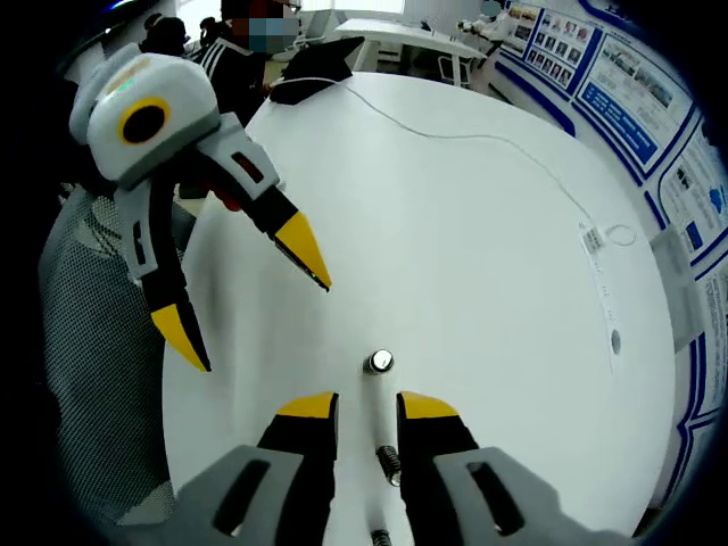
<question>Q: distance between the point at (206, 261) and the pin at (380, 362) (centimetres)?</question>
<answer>20.7 centimetres</answer>
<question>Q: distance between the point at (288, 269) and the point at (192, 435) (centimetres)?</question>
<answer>19.3 centimetres</answer>
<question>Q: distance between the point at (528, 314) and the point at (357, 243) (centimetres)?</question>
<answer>19.9 centimetres</answer>
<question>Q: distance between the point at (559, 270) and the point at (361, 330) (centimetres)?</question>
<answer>27.2 centimetres</answer>
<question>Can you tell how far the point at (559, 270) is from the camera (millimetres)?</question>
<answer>248 millimetres</answer>
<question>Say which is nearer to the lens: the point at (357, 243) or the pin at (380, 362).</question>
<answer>the pin at (380, 362)</answer>
